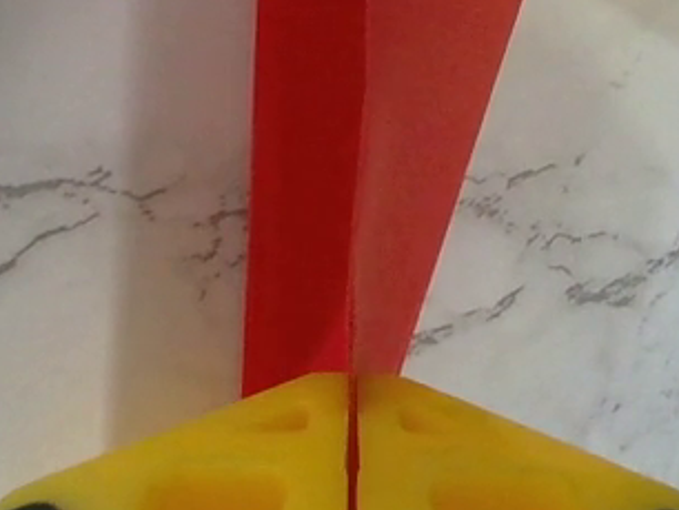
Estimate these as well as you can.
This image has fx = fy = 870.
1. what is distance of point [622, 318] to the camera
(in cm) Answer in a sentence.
Point [622, 318] lies at roughly 13.6 cm from the camera.
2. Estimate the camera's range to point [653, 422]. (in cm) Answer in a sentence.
From where the picture was taken, point [653, 422] is about 14.4 cm away.
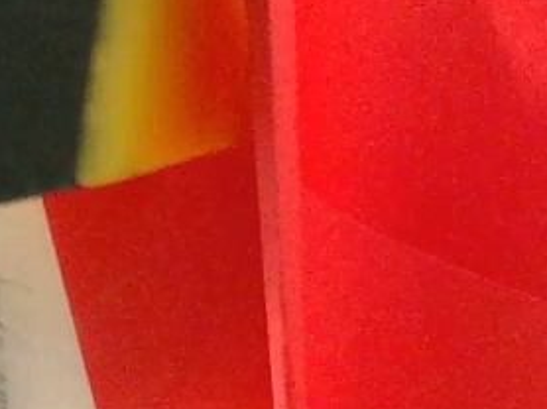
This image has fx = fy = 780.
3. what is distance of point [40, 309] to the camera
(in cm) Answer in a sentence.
Point [40, 309] lies at roughly 11.7 cm from the camera.
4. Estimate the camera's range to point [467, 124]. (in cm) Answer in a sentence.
From where the picture was taken, point [467, 124] is about 10.4 cm away.
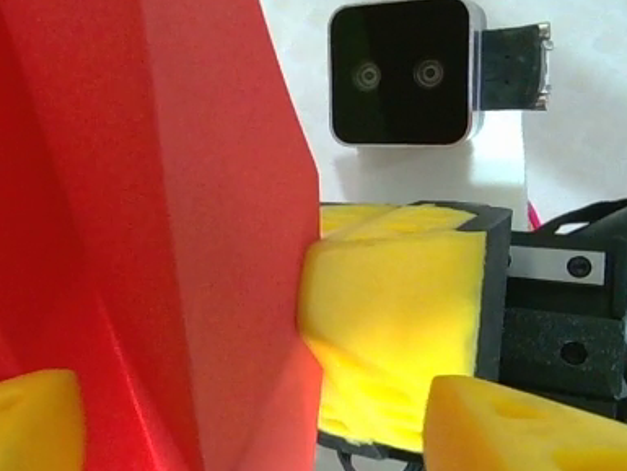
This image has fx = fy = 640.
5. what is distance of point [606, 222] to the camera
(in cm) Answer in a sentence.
Point [606, 222] lies at roughly 24.5 cm from the camera.
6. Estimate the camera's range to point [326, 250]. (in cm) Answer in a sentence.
From where the picture was taken, point [326, 250] is about 12.1 cm away.
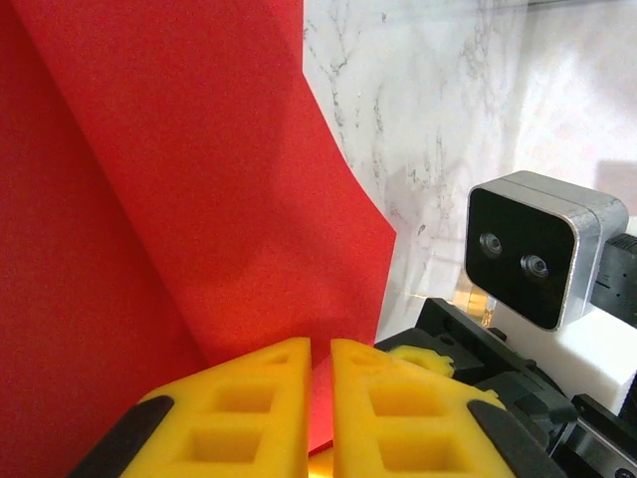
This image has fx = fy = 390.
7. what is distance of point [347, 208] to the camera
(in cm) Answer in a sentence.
Point [347, 208] lies at roughly 9.6 cm from the camera.
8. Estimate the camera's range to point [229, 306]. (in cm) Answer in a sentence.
From where the picture was taken, point [229, 306] is about 8.1 cm away.
